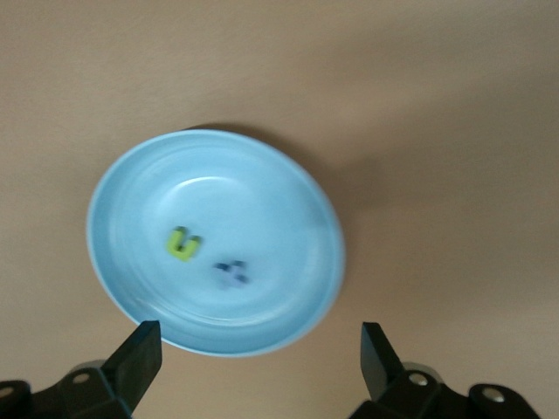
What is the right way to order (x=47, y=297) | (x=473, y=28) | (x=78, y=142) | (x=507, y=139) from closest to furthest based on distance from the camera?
(x=473, y=28), (x=507, y=139), (x=78, y=142), (x=47, y=297)

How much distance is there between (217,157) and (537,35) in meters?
0.226

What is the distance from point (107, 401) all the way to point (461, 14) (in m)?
0.268

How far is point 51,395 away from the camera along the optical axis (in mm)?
102

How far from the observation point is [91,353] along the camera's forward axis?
13.82 inches

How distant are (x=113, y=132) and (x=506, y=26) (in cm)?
28.2

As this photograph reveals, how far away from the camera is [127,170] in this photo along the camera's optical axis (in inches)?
9.87

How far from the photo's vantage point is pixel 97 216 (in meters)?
0.260

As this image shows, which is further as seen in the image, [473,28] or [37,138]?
[37,138]

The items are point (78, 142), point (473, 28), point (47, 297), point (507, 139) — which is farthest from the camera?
point (47, 297)

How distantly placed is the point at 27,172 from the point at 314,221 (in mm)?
239

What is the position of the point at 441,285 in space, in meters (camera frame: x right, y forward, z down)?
(0.136, 0.287, 0.061)

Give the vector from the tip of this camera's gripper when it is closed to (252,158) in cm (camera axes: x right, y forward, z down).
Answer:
(-1.1, 8.1, -10.2)

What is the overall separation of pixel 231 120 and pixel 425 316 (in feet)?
0.774

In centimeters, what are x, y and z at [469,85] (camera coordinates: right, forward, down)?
(12.7, 22.7, -8.7)

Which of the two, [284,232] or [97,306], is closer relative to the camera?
[284,232]

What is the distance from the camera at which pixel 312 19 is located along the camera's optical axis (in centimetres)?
22.0

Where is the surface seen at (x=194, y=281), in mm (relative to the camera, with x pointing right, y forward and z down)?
(-78, 300, 61)

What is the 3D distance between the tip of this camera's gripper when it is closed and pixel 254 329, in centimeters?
14.7

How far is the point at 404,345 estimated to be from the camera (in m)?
0.314

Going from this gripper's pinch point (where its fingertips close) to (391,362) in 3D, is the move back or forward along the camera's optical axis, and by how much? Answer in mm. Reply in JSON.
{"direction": "back", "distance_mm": 48}

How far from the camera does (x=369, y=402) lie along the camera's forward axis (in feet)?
0.285

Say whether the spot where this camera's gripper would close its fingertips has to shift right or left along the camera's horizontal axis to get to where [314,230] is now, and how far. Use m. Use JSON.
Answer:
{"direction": "right", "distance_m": 0.036}

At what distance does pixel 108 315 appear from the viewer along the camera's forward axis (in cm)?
32.9

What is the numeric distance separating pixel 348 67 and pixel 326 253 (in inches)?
5.32

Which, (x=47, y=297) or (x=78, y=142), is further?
(x=47, y=297)

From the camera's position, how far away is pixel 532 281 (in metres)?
0.280
